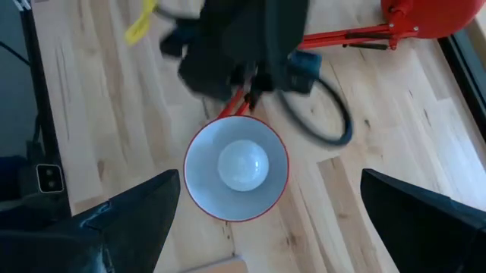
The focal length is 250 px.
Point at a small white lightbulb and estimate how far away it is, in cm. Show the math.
Pixel: (243, 164)
Edge pixels: (243, 139), (243, 191)
Size in pixels = 191 − 139 = 52 px
Physical size ≈ 6.0 cm
Depth = focal length × physical size / size in pixels = 250 × 6.0 / 52 = 28.8 cm
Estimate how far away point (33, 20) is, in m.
0.437
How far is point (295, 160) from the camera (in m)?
0.424
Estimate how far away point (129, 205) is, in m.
0.071
